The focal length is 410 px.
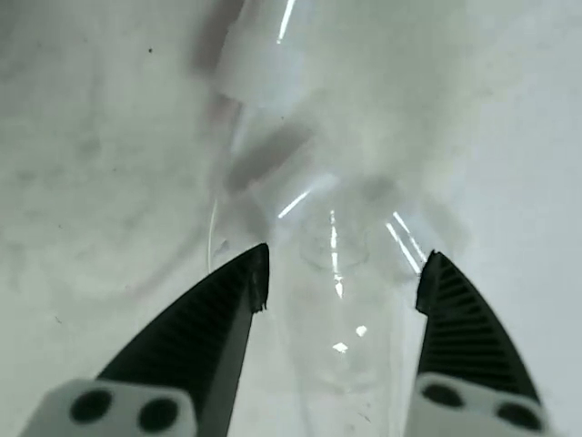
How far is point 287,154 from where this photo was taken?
145 mm

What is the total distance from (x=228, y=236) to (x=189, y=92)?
0.182ft

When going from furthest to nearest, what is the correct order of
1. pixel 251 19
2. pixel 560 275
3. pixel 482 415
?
pixel 560 275 → pixel 251 19 → pixel 482 415

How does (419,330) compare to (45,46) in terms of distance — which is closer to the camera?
(45,46)

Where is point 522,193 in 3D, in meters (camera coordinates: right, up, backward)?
(0.088, 0.007, -0.155)

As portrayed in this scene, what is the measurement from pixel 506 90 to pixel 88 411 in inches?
5.75

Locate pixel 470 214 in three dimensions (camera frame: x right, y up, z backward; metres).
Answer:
(0.071, 0.000, -0.159)

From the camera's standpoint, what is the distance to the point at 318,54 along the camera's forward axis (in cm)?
13.1

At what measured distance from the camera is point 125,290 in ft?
0.575

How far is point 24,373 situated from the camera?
7.86 inches

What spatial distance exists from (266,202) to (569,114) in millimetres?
109

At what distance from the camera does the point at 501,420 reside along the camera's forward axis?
2.77 inches

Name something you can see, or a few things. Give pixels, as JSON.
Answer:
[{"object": "clear bottle", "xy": [339, 238]}]

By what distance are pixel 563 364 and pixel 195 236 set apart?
182 mm

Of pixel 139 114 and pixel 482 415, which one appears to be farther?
pixel 139 114

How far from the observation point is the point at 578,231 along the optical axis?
16.2 centimetres

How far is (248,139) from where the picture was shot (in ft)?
0.473

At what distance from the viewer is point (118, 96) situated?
13.7 centimetres
